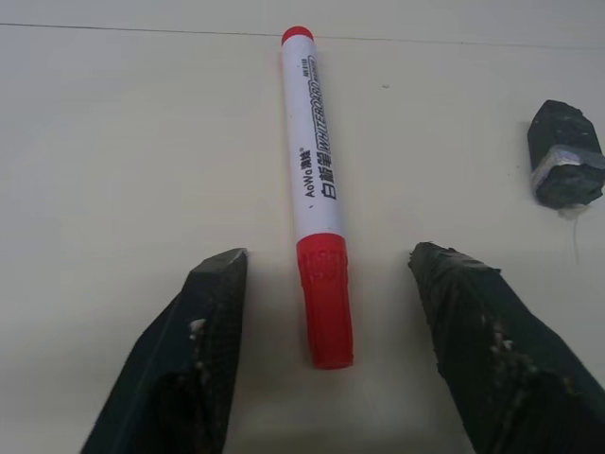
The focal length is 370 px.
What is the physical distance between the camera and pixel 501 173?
0.444 ft

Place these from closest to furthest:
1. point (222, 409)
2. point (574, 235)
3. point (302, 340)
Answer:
1. point (222, 409)
2. point (302, 340)
3. point (574, 235)

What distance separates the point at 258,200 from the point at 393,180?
0.047 metres

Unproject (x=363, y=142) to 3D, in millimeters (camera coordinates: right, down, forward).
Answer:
(22, -32, 136)

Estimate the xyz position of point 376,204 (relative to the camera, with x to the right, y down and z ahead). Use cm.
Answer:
(2.4, -0.8, 12.0)

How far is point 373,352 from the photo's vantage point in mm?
94

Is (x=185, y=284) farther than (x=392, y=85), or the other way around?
(x=392, y=85)

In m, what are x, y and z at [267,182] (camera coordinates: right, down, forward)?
(-0.011, -0.015, 0.120)

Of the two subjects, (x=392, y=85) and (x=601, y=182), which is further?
(x=392, y=85)

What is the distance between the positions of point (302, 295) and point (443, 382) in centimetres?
4.1

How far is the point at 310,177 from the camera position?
0.352 ft

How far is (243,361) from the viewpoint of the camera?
0.092 meters

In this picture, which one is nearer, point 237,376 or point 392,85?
point 237,376

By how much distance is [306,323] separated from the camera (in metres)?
0.093

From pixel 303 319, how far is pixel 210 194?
0.049m

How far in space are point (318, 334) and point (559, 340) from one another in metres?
0.048

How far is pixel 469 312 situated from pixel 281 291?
49 millimetres

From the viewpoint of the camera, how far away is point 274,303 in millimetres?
100

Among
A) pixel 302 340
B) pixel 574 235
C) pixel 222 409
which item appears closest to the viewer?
pixel 222 409

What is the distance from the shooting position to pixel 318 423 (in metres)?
0.086

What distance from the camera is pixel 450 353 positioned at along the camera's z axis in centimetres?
8.0

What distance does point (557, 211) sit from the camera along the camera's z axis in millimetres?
128

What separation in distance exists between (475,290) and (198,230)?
0.248ft
